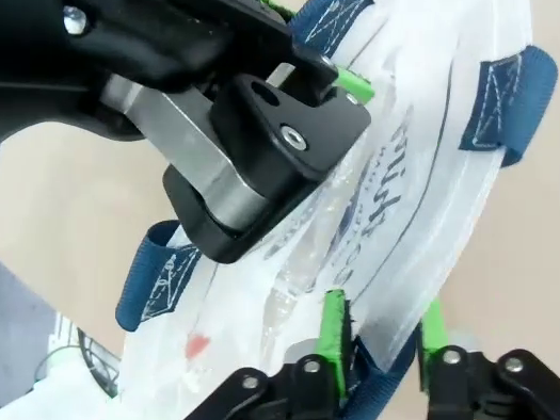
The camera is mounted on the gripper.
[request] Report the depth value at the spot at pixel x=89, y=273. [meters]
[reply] Roughly 0.41 m
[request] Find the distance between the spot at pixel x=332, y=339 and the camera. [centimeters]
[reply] Roughly 11 cm
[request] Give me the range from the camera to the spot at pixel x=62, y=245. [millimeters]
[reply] Roughly 419 mm
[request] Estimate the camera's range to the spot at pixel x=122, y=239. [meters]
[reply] Roughly 0.41 m
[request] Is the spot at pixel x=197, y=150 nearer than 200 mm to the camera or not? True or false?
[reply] True
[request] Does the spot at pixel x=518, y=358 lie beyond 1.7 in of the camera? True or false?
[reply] True
